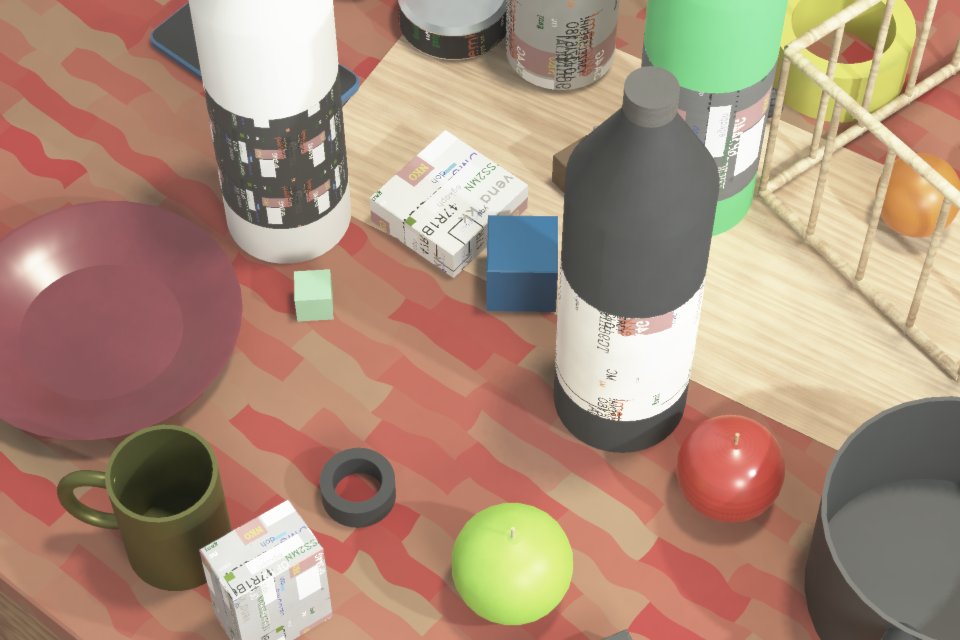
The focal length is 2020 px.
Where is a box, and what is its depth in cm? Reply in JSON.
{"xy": [447, 202], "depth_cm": 139.8}
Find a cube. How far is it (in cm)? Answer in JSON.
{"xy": [313, 295], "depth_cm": 135.9}
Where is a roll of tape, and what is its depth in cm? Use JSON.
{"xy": [351, 466], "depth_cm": 130.1}
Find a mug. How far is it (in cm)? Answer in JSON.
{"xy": [158, 489], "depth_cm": 127.9}
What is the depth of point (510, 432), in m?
1.327
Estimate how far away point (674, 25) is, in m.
1.253
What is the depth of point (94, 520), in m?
1.260
